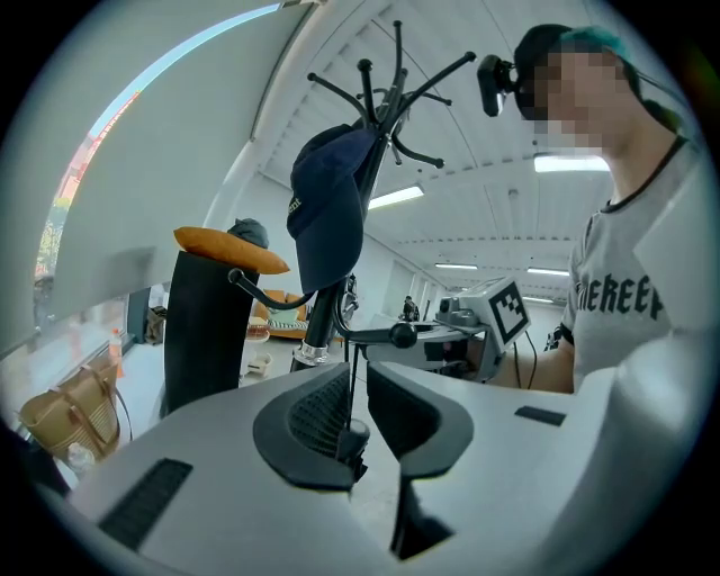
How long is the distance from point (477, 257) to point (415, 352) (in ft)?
15.510

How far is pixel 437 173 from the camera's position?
189.9 cm

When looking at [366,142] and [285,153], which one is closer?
[366,142]

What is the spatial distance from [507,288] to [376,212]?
355.0 centimetres

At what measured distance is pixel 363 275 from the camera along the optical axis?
13.790 ft

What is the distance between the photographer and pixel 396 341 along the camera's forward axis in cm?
12.1

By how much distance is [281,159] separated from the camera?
228.7cm

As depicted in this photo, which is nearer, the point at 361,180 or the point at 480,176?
the point at 361,180

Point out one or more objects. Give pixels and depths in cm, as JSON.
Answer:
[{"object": "navy cap", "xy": [327, 215], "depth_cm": 18.1}]

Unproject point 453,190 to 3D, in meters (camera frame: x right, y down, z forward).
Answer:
(1.402, -1.353, 2.083)

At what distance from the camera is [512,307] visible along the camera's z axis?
0.142 meters

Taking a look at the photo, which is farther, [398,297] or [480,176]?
[398,297]

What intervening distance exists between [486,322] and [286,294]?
3198 mm

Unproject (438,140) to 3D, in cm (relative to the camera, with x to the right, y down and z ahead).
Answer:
(87.9, -156.5, 140.6)

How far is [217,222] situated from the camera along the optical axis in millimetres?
1502

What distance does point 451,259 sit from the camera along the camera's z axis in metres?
4.347

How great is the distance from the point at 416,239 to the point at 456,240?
0.955 metres

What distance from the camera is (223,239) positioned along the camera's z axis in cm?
59.5
